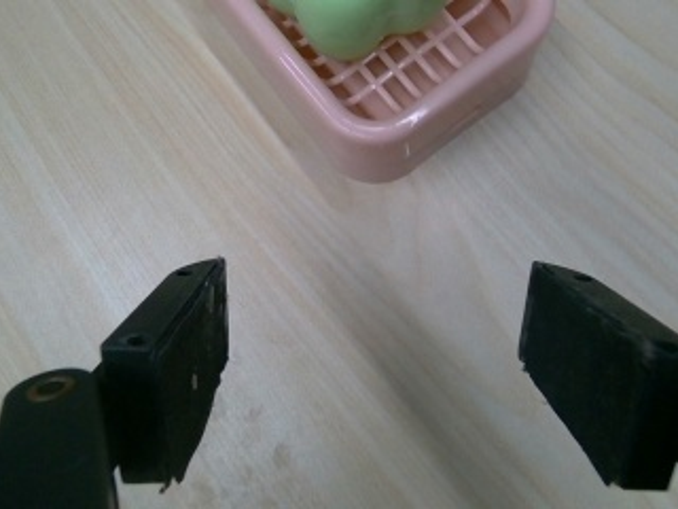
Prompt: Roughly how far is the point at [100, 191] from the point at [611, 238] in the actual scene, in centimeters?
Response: Approximately 19.1 cm.

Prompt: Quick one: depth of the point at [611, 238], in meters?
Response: It's about 0.160 m away.

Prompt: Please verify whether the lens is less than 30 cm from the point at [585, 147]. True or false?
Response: True.

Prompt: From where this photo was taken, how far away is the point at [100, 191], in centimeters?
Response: Around 18.0 cm.

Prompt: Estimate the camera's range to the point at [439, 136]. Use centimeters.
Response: 15.8 cm.

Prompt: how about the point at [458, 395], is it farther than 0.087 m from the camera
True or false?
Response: True.

